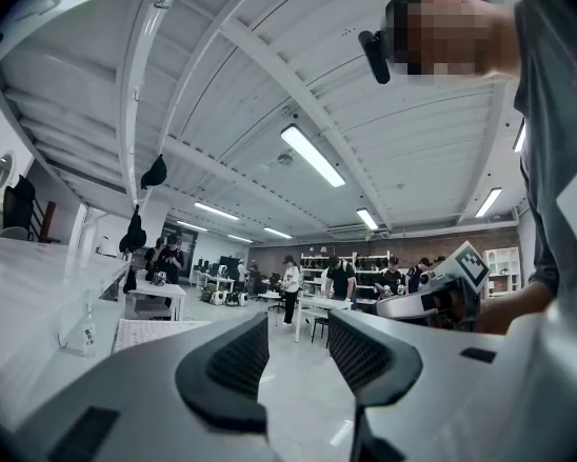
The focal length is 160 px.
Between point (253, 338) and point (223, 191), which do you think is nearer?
point (253, 338)

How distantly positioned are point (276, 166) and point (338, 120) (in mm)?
1237

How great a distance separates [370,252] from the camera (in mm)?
4119

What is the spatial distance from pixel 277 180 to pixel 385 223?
2808 millimetres

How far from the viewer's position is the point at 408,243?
11.865ft

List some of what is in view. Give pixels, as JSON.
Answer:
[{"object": "tablecloth", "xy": [155, 330]}]

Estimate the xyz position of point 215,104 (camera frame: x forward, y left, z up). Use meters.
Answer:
(1.476, 0.861, 1.469)

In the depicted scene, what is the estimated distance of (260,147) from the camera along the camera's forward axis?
2.139 metres

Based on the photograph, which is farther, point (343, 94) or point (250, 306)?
point (250, 306)

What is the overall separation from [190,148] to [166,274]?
1.982 m

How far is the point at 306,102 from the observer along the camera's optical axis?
4.085 feet

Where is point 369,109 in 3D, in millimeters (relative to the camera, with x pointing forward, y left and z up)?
(1337, -850, 1297)

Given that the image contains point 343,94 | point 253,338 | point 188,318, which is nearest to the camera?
point 253,338

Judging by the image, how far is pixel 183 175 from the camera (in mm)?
2921

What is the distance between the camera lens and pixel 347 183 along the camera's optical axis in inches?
103.99

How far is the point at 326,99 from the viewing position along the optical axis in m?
1.340

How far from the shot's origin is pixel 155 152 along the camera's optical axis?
2.832 ft

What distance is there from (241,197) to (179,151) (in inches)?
69.49
